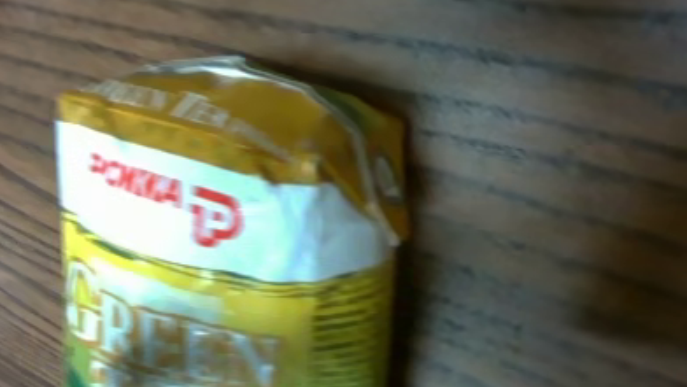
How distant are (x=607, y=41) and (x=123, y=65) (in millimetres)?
104

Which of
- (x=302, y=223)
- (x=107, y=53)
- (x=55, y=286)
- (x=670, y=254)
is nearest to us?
(x=302, y=223)

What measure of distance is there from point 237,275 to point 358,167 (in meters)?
0.025

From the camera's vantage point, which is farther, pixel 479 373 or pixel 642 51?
pixel 479 373

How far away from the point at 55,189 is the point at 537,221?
0.407 ft

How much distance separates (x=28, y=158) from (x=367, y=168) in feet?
0.364

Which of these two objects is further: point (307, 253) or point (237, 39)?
point (237, 39)

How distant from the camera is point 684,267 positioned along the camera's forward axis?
10.6cm

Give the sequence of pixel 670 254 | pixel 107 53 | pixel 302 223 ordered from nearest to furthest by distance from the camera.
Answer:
1. pixel 302 223
2. pixel 670 254
3. pixel 107 53

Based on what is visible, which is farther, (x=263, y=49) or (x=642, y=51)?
(x=263, y=49)

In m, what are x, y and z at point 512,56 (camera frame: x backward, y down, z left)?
(-0.109, -0.025, -0.031)

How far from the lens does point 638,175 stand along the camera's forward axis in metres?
0.106

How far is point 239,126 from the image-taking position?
83 mm

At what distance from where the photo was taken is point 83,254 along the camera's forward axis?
91 millimetres

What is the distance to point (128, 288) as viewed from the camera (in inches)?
3.52

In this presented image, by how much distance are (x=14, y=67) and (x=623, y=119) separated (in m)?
0.145

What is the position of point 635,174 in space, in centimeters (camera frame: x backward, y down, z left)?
(-10.6, -0.3, -5.2)

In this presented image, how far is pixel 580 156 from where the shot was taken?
108 millimetres

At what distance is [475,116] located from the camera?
113mm

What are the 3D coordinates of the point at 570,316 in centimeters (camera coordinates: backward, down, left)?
(-11.4, 2.4, -4.4)

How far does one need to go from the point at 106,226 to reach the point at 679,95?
9.8 centimetres

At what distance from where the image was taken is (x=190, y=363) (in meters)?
0.091

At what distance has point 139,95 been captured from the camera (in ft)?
0.288
